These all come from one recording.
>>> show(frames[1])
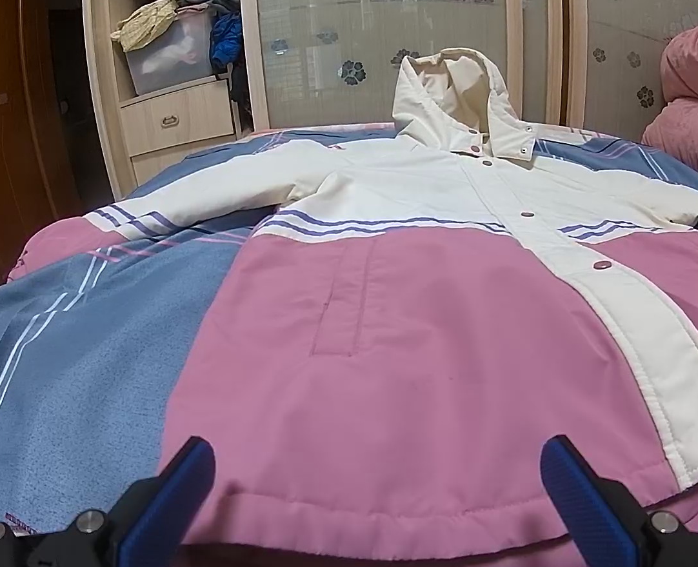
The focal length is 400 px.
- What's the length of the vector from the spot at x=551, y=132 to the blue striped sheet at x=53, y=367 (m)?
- 1.154 meters
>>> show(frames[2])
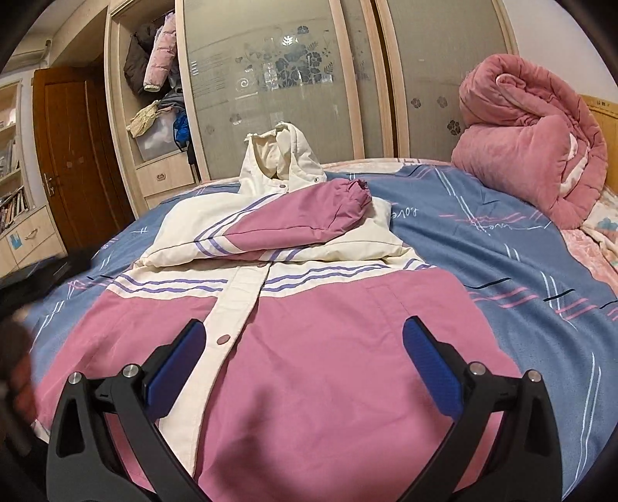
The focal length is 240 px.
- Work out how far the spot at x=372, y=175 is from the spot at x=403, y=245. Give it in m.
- 0.504 meters
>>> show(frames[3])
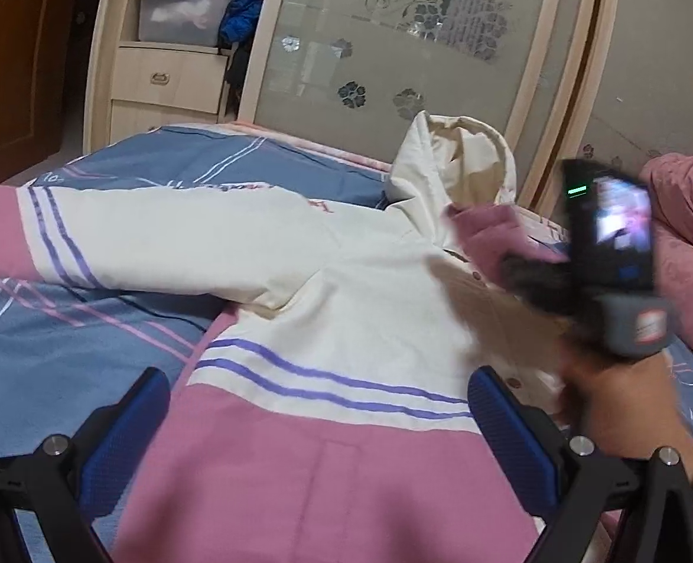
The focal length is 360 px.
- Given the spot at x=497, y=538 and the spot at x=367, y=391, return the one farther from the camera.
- the spot at x=367, y=391
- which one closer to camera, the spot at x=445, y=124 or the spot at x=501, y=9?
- the spot at x=445, y=124
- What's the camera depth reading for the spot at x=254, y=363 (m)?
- 0.232 meters
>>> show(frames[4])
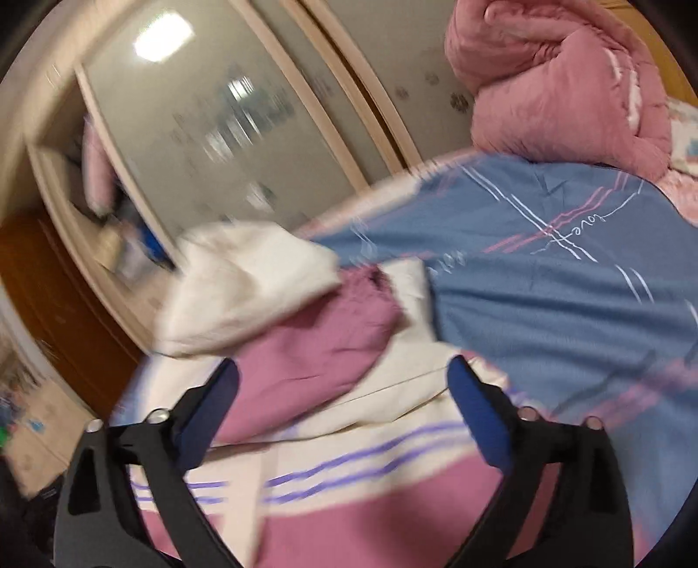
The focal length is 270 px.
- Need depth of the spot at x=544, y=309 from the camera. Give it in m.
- 0.199 meters
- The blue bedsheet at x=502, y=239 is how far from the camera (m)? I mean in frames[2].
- 0.327 meters
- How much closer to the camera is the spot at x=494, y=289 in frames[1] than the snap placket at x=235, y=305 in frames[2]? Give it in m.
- 0.048 meters
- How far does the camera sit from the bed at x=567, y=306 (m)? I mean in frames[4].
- 0.178 meters
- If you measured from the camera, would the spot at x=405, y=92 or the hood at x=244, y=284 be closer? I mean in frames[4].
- the hood at x=244, y=284
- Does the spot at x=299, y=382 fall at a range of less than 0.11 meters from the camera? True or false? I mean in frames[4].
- false
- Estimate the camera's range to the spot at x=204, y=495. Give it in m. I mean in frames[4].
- 0.191 meters
